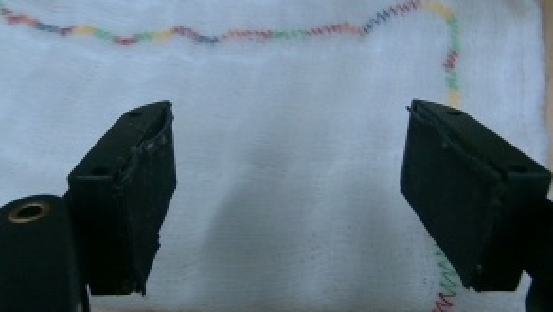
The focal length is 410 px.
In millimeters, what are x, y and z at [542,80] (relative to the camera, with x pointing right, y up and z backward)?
(99, 28, -154)

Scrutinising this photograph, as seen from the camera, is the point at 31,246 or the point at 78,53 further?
the point at 78,53

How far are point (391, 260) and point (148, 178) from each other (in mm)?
82

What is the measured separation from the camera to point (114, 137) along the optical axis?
0.086 m

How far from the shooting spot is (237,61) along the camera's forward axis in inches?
6.54

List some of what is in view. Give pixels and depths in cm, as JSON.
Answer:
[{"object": "cloth", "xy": [269, 104], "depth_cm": 15.7}]

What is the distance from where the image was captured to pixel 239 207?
14.1 cm

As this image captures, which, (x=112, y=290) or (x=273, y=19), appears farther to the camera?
(x=273, y=19)

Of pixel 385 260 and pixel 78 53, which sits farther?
pixel 78 53

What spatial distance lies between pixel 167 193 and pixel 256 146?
0.189 ft

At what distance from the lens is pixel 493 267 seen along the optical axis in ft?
0.257

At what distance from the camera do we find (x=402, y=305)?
124mm

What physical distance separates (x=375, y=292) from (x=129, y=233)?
81 mm

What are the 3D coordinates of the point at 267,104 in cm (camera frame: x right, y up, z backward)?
(-0.3, 2.0, -15.7)

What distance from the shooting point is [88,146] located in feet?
0.511

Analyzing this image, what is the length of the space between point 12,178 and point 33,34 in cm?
7.1

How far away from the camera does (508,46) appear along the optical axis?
0.161 m

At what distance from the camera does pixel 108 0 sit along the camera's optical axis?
186mm
